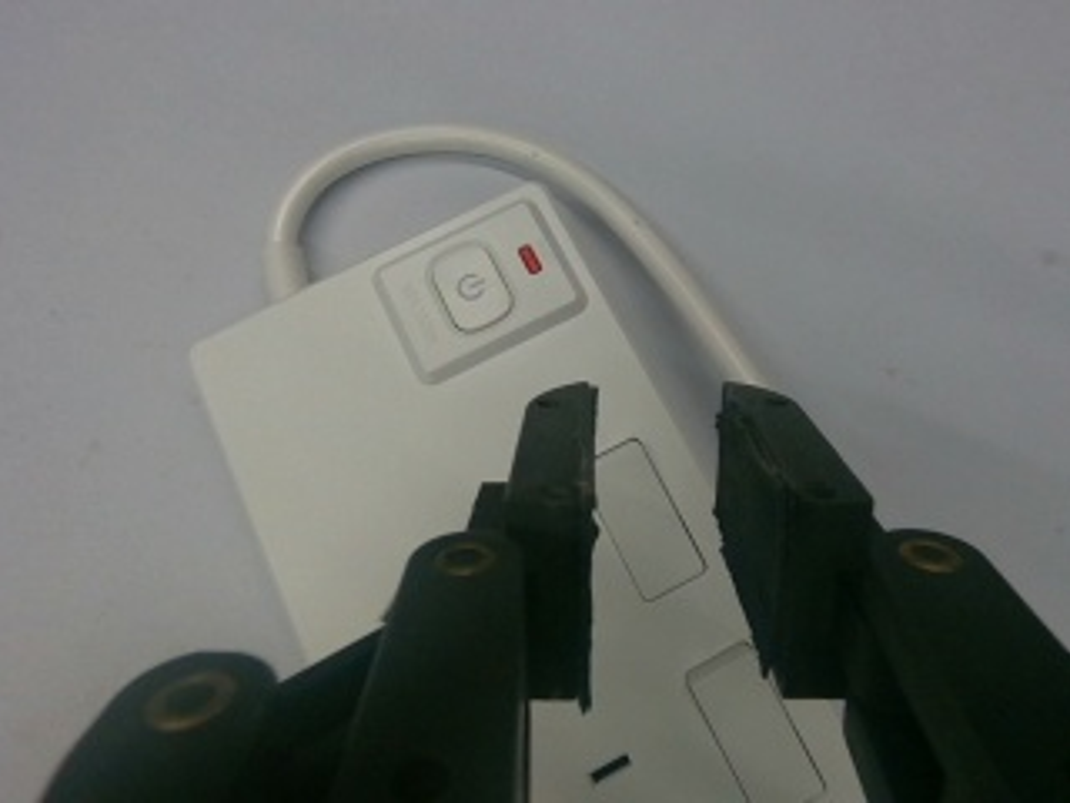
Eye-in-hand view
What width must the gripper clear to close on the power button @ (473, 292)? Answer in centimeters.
1.2 cm, roughly.
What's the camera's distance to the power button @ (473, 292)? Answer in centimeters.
Roughly 15.1 cm from the viewpoint.
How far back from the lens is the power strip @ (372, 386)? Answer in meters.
0.149 m from the camera.
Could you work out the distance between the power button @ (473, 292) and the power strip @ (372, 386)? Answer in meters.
0.028 m or so.
